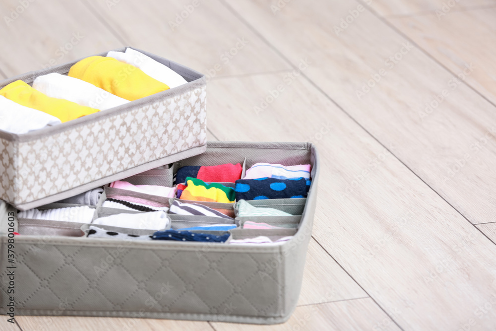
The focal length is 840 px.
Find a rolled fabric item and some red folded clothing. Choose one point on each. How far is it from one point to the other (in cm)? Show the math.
Rolled fabric item: pixel (116, 78), depth ≈ 120.0 cm
Red folded clothing: pixel (211, 173), depth ≈ 125.6 cm
Gap in the image plane ≈ 19.0 cm
Depth gap = 125.6 - 120.0 = 5.6 cm
Total distance = √(gap in the image plane² + depth gap²) = √(19.0² + 5.6²) = 19.8 cm
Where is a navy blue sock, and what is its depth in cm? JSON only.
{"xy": [270, 188], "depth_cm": 120.1}
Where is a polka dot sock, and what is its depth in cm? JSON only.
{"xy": [188, 236], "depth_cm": 108.3}
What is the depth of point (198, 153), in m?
1.242
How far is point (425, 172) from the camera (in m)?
1.397
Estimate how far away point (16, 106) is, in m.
1.128
